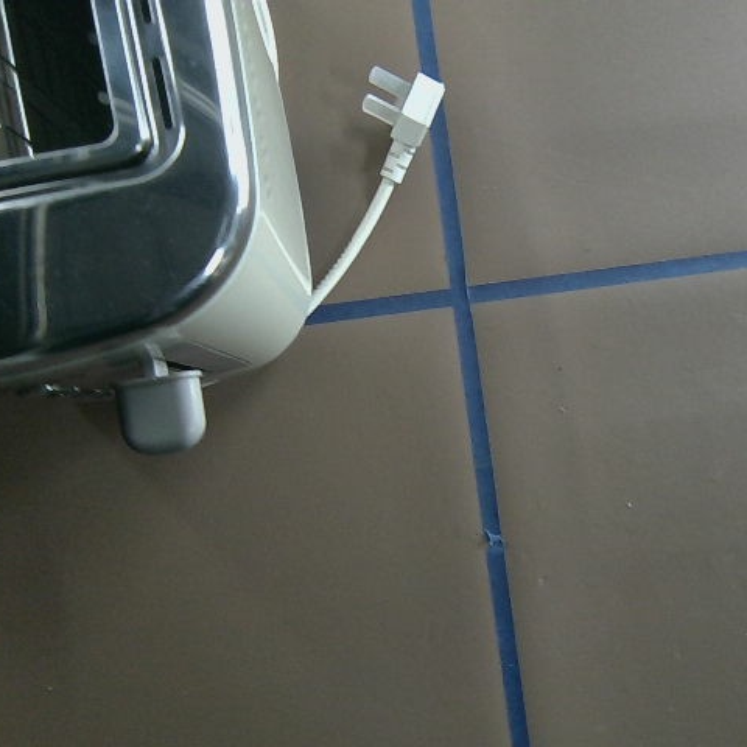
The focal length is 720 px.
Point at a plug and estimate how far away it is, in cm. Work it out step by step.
Position in the image: (411, 109)
Edge pixels: (363, 109), (425, 135)
Size in pixels = √((425 - 363)² + (135 - 109)²) = 67 px
True size ≈ 3.4 cm
Distance from the camera = focal length × true size / size in pixels = 720 × 3.4 / 67 = 36.5 cm
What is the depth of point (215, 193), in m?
0.200
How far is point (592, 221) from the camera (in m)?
0.399
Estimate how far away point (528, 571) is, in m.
0.391
